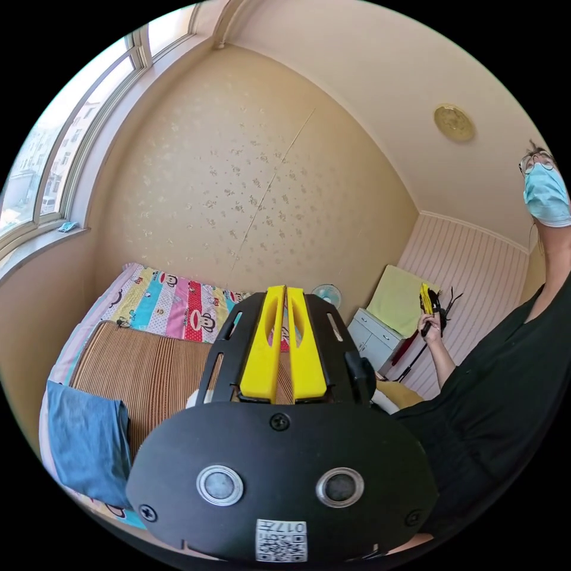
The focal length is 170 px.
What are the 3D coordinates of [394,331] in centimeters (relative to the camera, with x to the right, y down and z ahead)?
(180.2, 68.9, 245.4)

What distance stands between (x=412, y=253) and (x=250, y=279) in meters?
3.292

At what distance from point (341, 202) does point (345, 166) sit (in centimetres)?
51.2

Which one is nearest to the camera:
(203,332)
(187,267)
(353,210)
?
(203,332)

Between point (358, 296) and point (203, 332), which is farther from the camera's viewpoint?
point (358, 296)

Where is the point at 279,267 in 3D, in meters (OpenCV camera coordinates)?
(-0.105, -0.292, 2.064)

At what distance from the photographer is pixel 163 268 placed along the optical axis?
4.790ft

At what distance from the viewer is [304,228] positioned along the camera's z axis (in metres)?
1.974

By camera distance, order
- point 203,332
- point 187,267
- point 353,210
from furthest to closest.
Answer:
point 353,210
point 187,267
point 203,332

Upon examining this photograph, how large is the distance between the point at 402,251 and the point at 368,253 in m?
1.244

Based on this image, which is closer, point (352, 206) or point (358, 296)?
point (352, 206)

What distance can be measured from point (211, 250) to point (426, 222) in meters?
4.145

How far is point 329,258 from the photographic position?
2.352 metres

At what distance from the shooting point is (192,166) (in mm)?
1168

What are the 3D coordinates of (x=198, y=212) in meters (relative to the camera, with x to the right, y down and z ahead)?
(-0.880, -0.771, 1.395)

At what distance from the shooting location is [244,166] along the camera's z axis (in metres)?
1.370

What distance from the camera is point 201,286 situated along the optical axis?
5.381 feet

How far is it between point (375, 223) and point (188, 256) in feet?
9.101

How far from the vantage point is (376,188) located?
217.5cm

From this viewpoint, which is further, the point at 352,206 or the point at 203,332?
the point at 352,206

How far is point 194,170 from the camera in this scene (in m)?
1.195

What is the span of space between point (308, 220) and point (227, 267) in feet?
3.675

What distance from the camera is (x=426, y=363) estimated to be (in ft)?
6.716
